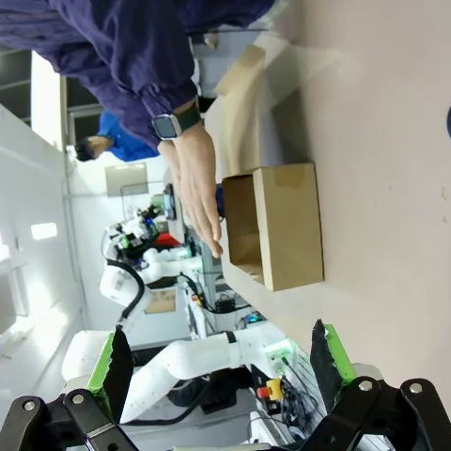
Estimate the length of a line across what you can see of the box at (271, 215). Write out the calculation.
True span ≈ 17.7 cm
Opposite edges: (267, 167), (279, 289)
Apparent span = sqrt((279 - 267)^2 + (289 - 167)^2) = 123 px
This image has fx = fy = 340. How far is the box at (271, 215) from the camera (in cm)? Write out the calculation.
Depth = focal length * true span / apparent span = 340 * 17.7 / 123 = 48.9 cm
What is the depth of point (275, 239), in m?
0.485
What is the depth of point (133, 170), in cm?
614.4
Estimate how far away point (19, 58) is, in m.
4.974
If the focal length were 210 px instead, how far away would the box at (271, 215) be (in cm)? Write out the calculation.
Depth = focal length * true span / apparent span = 210 * 17.7 / 123 = 30.2 cm
